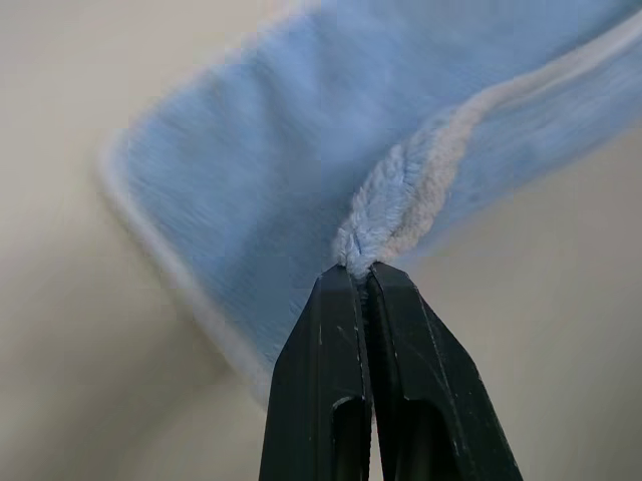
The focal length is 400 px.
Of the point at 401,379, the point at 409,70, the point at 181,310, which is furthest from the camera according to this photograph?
the point at 409,70

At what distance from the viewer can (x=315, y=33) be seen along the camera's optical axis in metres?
0.209

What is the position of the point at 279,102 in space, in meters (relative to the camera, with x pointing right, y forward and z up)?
(-0.020, 0.190, 0.067)

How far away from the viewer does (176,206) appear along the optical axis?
6.63 inches

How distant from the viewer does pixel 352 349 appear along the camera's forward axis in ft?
0.211

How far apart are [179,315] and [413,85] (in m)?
0.150

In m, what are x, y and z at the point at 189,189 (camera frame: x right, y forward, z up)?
(-0.057, 0.171, 0.023)

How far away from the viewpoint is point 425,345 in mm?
66

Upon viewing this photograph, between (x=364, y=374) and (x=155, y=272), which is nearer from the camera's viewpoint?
(x=364, y=374)

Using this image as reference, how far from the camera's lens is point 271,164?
176mm

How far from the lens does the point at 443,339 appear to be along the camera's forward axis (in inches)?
2.67

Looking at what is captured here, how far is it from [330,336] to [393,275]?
0.077 ft

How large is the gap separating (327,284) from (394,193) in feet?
0.106

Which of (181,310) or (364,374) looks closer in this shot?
(364,374)

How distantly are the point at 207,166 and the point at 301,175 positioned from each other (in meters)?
0.042

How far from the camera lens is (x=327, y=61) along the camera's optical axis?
0.200 metres

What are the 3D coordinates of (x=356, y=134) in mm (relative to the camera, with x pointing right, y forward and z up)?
(16, 181, 49)

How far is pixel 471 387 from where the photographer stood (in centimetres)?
6.1

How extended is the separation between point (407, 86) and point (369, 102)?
0.070ft

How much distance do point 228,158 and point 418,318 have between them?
0.132 meters

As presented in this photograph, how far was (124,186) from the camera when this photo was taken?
174mm

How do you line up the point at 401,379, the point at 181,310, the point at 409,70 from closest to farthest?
the point at 401,379, the point at 181,310, the point at 409,70
